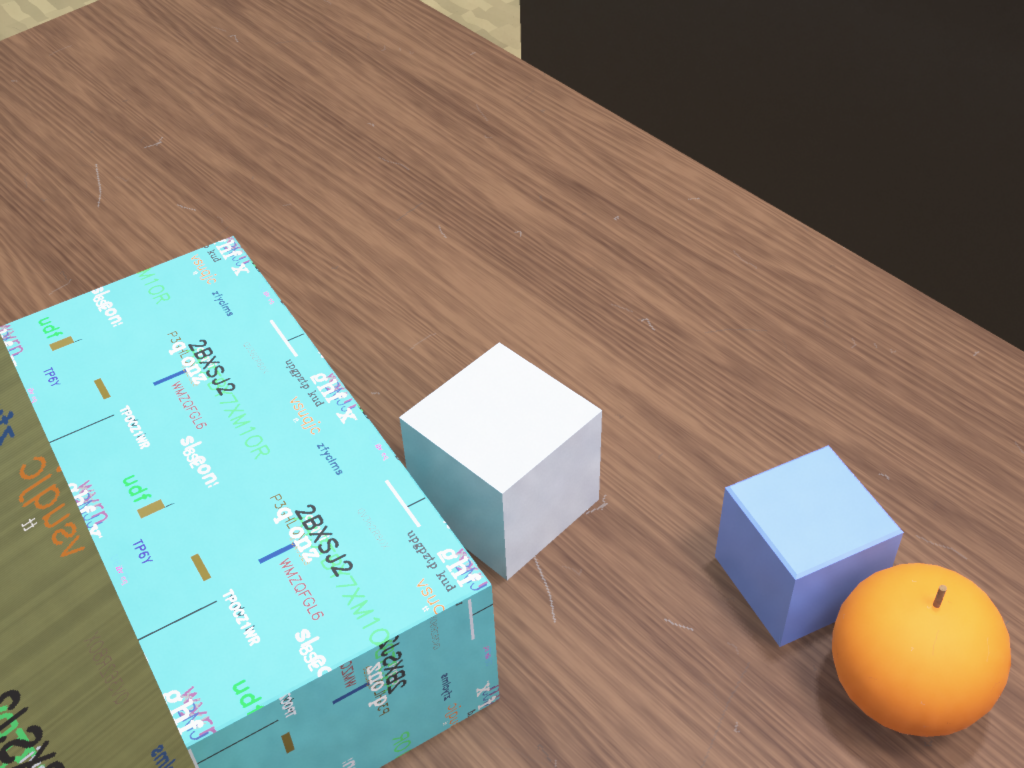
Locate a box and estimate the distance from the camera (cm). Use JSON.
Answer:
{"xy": [256, 522], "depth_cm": 43.6}

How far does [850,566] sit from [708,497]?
0.278 feet

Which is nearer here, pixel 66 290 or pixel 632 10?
pixel 66 290

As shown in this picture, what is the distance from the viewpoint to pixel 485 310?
0.617 m

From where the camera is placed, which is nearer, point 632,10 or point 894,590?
point 894,590

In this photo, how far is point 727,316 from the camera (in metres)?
0.609

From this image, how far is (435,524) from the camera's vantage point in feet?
1.422

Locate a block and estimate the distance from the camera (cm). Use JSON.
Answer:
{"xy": [803, 541], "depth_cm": 46.0}

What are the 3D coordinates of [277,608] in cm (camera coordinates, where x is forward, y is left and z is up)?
(41.2, 7.6, -7.3)

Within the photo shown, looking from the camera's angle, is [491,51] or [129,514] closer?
[129,514]

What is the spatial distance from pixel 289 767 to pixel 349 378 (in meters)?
0.213

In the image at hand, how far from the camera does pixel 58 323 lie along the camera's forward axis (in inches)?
20.00

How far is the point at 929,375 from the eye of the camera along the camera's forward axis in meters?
0.579

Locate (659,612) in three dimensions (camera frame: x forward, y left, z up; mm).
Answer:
(496, -58, -89)

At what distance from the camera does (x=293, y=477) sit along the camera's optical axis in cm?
45.0

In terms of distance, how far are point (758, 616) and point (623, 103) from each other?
68.1 cm

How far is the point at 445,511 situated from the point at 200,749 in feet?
0.516

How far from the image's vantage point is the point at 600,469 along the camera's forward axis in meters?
0.546

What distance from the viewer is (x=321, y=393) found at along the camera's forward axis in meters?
0.477
